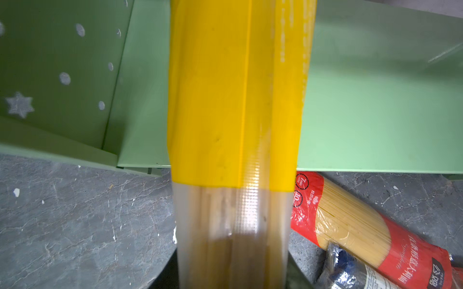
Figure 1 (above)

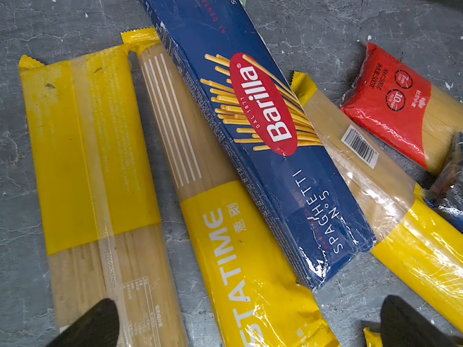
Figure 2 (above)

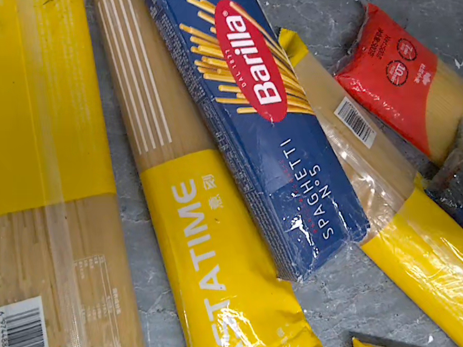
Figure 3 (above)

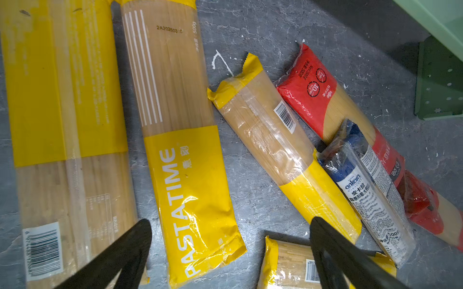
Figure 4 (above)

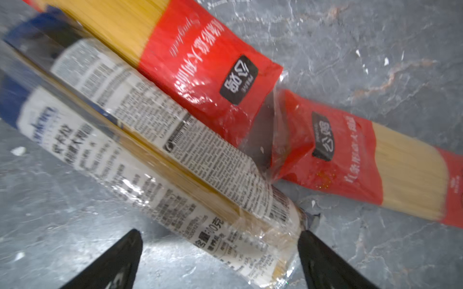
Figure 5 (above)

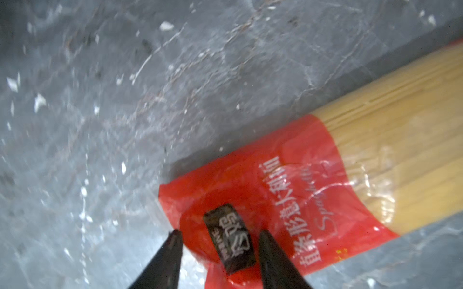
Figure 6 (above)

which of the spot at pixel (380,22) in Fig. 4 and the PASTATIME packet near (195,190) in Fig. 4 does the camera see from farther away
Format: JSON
{"estimate": "spot at pixel (380,22) in Fig. 4"}
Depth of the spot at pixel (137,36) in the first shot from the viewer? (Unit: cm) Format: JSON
{"estimate_cm": 14.3}
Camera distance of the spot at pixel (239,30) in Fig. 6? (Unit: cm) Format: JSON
{"estimate_cm": 11.4}
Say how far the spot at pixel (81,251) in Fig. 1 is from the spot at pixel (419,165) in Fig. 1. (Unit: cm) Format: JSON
{"estimate_cm": 38.0}
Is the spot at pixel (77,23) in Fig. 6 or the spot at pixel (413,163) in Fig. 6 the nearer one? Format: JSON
{"estimate": "spot at pixel (413,163) in Fig. 6"}
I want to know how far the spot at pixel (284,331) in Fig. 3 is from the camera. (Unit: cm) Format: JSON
{"estimate_cm": 28.3}
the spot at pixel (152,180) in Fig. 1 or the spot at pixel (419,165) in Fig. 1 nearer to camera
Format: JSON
{"estimate": "spot at pixel (419,165) in Fig. 1"}
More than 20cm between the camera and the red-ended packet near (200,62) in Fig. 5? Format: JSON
{"estimate": false}
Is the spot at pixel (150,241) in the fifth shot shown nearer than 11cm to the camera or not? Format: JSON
{"estimate": false}
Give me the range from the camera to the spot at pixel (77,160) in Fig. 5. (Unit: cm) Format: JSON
{"estimate_cm": 11.1}
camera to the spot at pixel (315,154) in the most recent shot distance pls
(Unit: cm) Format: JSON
{"estimate_cm": 8.7}
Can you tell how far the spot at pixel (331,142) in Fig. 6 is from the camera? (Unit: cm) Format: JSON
{"estimate_cm": 8.7}
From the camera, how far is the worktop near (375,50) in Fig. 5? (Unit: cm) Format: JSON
{"estimate_cm": 21.4}
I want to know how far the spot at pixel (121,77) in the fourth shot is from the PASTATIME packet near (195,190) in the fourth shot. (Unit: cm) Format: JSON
{"estimate_cm": 14.3}
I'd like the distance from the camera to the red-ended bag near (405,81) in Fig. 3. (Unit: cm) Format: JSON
{"estimate_cm": 35.5}
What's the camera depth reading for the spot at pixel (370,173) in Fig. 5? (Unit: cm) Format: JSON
{"estimate_cm": 15.2}
